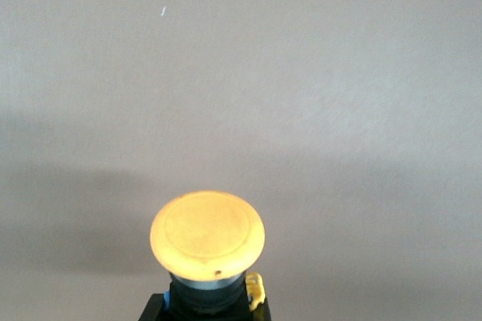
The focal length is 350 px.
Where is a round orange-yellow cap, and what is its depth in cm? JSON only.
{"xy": [206, 237], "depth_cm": 11.8}
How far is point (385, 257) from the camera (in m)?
0.313
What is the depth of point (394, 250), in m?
0.313
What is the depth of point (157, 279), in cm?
28.3
